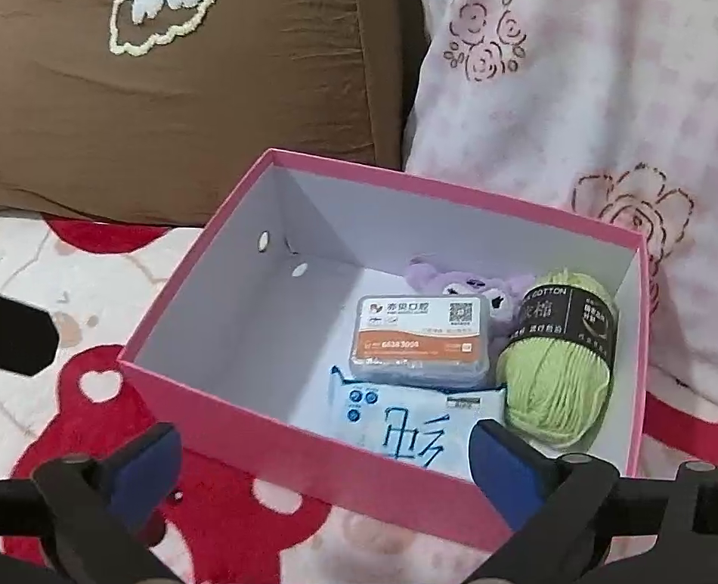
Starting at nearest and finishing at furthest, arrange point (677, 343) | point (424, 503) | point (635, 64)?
point (424, 503) < point (635, 64) < point (677, 343)

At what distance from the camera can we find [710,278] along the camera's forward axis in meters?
0.35

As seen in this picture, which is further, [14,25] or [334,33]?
[14,25]

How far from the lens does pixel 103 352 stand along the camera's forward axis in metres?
0.43

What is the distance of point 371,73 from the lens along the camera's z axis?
0.43m

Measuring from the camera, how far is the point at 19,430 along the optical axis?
37.9 cm

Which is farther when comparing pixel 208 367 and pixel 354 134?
pixel 354 134

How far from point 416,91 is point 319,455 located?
1.063 feet

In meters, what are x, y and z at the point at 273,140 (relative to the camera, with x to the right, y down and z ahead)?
(-0.069, -0.125, 0.447)

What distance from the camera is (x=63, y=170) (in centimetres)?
50.4

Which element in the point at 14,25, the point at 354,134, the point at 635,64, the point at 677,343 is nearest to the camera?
the point at 635,64

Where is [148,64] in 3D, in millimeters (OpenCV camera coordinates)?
(-187, -206, 453)

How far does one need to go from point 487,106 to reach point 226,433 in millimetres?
291

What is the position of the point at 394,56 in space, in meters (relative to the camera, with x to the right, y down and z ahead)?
(0.031, -0.196, 0.442)

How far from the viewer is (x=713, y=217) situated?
1.121ft

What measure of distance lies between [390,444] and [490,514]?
0.09 meters

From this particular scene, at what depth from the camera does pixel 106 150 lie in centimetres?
48.8

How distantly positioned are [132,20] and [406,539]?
49.4 cm

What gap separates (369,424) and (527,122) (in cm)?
24.0

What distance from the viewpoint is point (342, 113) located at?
43.5 centimetres

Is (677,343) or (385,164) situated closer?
(677,343)

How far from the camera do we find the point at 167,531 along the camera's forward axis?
333 millimetres

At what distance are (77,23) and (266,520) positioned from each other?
1.678ft
